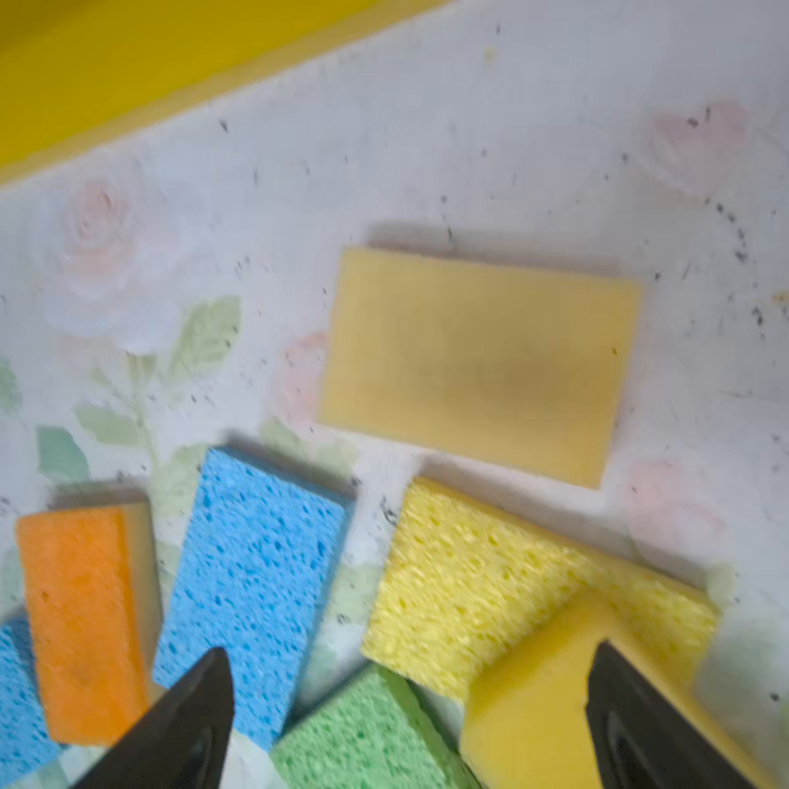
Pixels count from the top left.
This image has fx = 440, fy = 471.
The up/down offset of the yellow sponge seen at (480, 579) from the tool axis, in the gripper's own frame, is 1.8 in down.
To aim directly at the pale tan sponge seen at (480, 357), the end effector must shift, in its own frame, up.
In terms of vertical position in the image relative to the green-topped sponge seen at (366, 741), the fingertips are further up.
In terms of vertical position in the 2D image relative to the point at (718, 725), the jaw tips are further up.
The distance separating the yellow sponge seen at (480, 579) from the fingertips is 3.4 in.
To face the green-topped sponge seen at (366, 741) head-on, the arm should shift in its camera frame down.
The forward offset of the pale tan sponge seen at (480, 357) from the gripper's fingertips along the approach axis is 4.0 in.
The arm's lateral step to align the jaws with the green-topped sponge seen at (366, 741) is 0.7 in to the left.
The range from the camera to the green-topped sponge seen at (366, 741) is 7.5 in.
